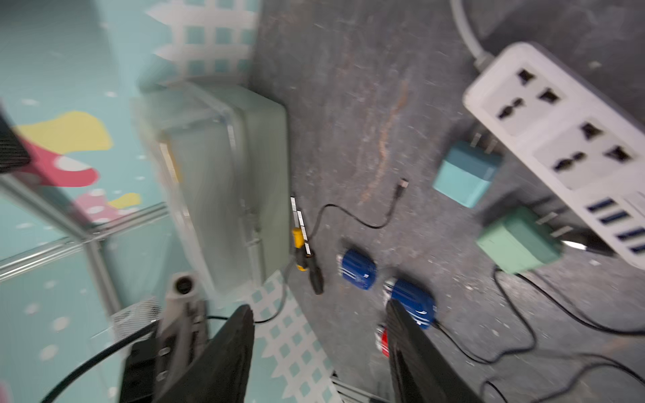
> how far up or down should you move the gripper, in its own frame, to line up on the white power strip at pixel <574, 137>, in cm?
up by 5.3
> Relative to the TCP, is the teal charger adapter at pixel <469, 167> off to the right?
Yes.
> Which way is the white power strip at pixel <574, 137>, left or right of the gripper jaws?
right
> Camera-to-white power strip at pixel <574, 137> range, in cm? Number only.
14.9
